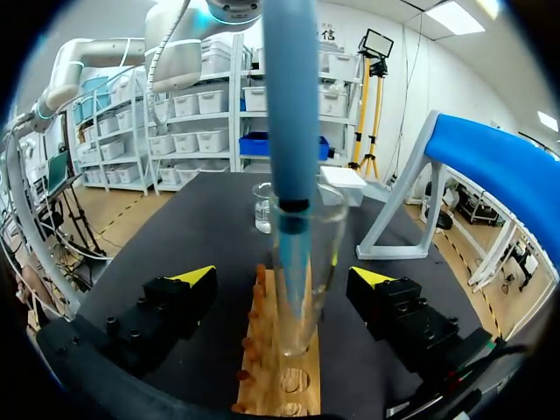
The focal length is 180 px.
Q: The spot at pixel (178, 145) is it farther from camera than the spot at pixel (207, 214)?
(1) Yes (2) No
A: (1) Yes
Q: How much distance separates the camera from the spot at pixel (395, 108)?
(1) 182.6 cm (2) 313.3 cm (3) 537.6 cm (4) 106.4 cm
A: (1) 182.6 cm
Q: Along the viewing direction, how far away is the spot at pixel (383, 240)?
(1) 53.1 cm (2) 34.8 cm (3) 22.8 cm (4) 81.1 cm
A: (2) 34.8 cm
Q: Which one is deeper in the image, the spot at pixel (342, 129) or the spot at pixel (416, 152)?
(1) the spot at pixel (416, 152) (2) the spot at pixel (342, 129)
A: (2) the spot at pixel (342, 129)
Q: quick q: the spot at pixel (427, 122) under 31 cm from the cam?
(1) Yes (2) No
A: (1) Yes
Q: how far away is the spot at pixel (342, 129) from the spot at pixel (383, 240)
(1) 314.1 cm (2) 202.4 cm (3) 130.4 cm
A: (2) 202.4 cm
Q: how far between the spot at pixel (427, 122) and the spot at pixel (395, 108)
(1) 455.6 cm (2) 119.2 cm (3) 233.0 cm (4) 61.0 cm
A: (3) 233.0 cm
